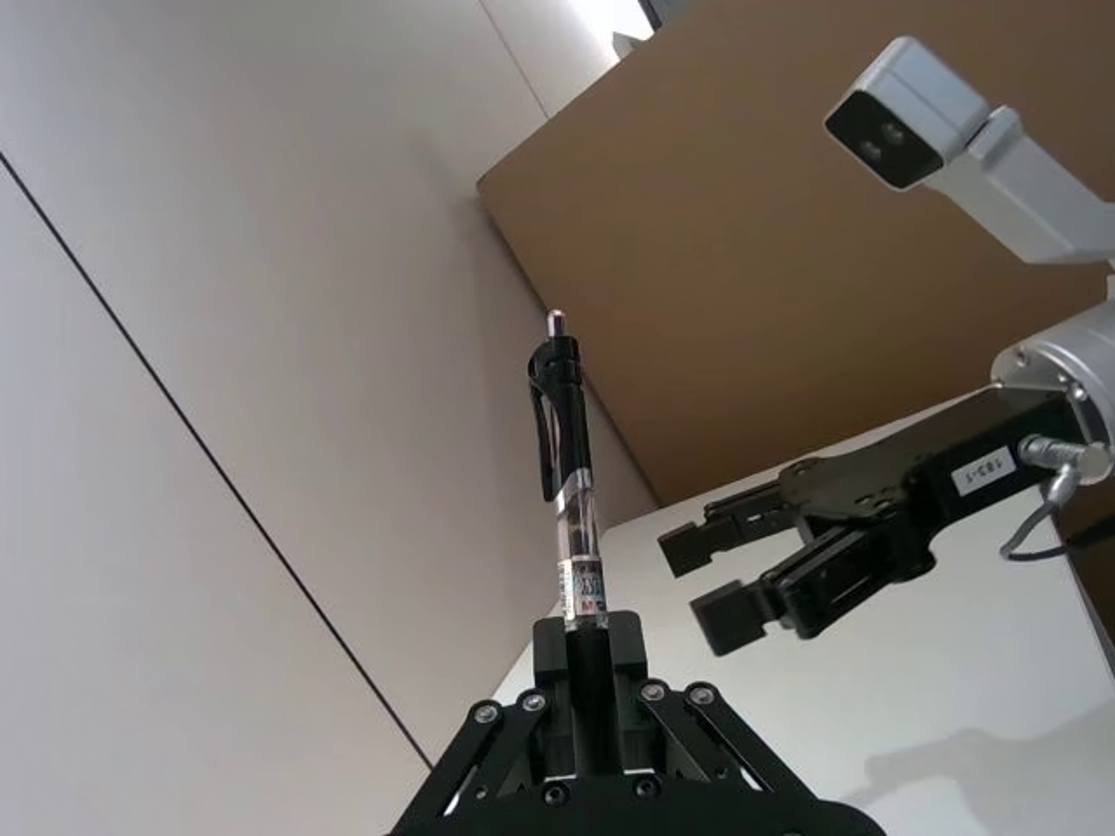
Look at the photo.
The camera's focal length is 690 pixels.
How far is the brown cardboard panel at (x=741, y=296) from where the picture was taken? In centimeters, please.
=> It's about 85.8 centimetres away.
